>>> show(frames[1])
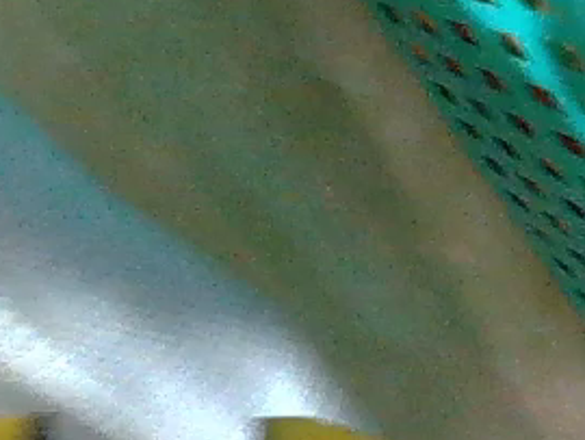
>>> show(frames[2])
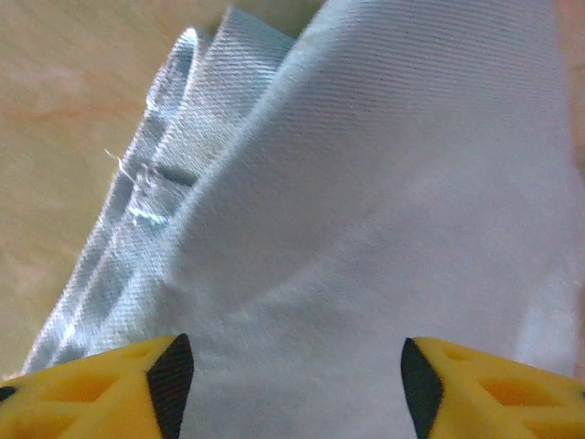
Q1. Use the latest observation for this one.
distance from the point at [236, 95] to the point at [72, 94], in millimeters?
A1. 44 mm

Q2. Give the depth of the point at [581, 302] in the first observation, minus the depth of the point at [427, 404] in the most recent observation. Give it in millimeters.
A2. 141 mm

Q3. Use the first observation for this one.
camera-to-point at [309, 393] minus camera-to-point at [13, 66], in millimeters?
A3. 47 mm

